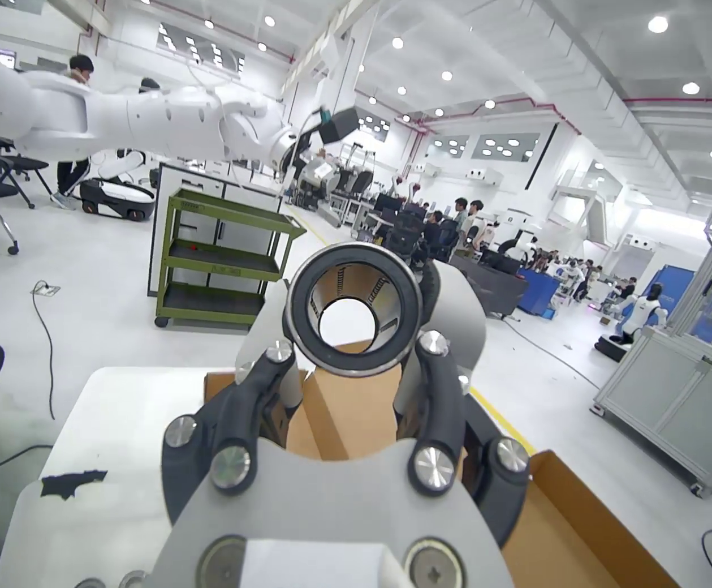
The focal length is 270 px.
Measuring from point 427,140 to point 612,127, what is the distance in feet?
11.30

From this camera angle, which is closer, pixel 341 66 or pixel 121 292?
pixel 121 292

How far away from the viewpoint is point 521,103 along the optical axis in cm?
488.8

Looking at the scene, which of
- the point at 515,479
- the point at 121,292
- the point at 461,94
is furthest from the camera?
the point at 461,94

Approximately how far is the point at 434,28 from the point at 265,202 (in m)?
4.09

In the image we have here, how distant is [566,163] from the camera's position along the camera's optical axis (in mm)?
4851

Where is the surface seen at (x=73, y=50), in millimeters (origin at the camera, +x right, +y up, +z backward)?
(-5516, 4753, -4215)

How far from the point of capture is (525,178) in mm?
5332

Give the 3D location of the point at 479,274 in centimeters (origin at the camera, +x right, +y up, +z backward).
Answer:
(141.0, 22.1, -312.4)

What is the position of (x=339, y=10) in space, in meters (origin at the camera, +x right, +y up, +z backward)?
(-0.248, 4.385, -3.756)

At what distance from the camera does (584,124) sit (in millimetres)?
3871

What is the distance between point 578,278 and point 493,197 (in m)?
2.31

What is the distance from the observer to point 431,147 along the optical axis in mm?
6141

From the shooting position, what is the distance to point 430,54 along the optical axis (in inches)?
163.64

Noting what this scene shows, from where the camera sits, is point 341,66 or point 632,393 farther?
point 341,66

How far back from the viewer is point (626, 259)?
16.212ft

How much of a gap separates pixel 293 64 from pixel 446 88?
3.27m

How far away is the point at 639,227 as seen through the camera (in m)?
4.88

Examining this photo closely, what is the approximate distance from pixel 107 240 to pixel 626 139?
21.945 ft

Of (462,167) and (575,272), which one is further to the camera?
(462,167)

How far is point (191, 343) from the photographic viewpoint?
1.42m

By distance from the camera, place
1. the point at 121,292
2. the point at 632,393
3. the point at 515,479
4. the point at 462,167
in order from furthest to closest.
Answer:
1. the point at 462,167
2. the point at 632,393
3. the point at 121,292
4. the point at 515,479
